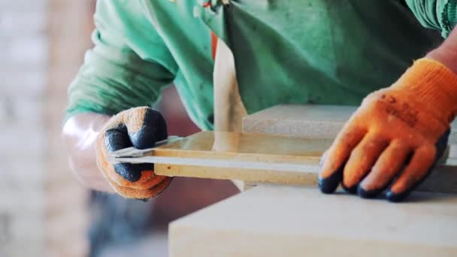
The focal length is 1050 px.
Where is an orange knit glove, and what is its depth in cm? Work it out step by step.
Pixel: (140, 138)
Edges: (131, 108), (133, 198)
Apparent size = √((133 − 131)² + (198 − 108)²) = 90 px
Actual size ≈ 10.9 cm
Distance from the camera = focal length × actual size / apparent size = 1050 × 10.9 / 90 = 127.2 cm
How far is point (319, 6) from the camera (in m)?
1.429
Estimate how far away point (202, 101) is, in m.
1.625
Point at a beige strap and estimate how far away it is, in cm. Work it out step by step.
Pixel: (226, 100)
Edges: (220, 40), (240, 190)
Apparent size = √((240 − 220)² + (190 − 40)²) = 151 px
Actual size ≈ 22.0 cm
Distance from the camera = focal length × actual size / apparent size = 1050 × 22.0 / 151 = 153.0 cm
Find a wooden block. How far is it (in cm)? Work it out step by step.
Pixel: (244, 157)
Edges: (154, 155), (319, 158)
Apparent size = √((319 − 154)² + (158 − 155)²) = 165 px
Actual size ≈ 18.6 cm
Distance from the camera = focal length × actual size / apparent size = 1050 × 18.6 / 165 = 118.4 cm
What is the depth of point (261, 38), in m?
1.498
